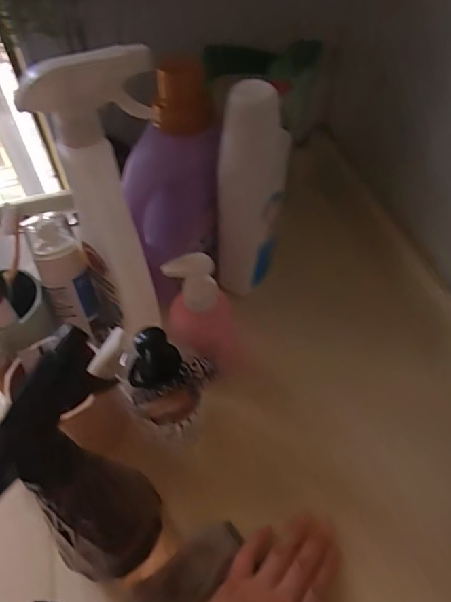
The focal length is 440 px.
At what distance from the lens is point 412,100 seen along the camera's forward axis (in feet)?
2.16

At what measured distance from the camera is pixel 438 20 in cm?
58.5

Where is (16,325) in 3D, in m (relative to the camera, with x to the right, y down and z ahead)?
(-0.191, 0.022, 0.404)

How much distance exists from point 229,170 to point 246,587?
1.133ft

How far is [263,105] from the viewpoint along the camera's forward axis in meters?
0.35

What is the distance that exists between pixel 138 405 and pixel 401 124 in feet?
1.96

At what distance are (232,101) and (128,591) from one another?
1.322ft

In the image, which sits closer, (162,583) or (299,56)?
(162,583)

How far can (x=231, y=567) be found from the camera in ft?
1.16

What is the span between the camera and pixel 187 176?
419 millimetres

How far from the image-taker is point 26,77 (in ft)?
0.90

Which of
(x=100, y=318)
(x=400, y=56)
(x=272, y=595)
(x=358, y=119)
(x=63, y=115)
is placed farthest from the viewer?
(x=358, y=119)

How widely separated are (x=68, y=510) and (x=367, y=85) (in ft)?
2.14

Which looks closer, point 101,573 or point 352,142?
point 101,573

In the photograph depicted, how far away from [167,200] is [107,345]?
16.8 centimetres

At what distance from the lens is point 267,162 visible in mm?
392

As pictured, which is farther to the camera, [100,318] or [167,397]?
[100,318]

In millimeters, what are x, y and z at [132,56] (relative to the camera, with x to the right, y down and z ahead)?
(-60, -160, 288)

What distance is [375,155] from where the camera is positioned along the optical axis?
71.5cm

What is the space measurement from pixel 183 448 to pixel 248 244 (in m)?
0.21

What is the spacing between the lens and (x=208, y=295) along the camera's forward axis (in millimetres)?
390

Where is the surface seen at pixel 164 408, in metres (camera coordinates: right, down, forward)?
(-0.047, 0.083, 0.341)

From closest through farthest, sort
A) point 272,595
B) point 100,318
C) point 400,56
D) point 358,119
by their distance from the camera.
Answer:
point 272,595, point 100,318, point 400,56, point 358,119
